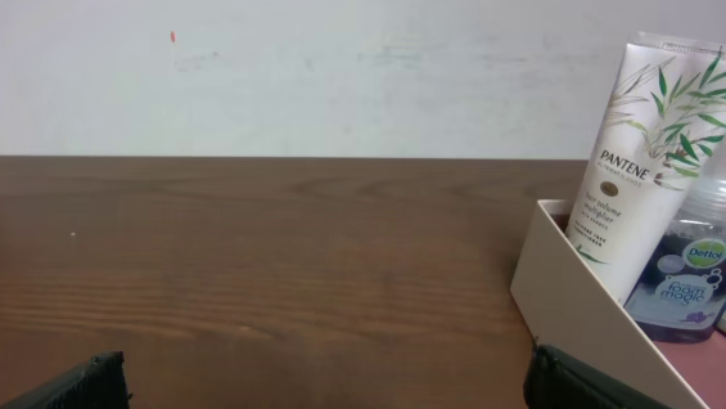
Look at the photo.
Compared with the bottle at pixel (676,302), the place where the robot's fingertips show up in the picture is lower.
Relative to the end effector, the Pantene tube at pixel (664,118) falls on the right.
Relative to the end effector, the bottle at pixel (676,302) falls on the right.
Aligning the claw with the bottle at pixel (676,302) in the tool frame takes 25 centimetres to the right and 11 centimetres down.
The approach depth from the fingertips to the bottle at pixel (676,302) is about 17 centimetres.
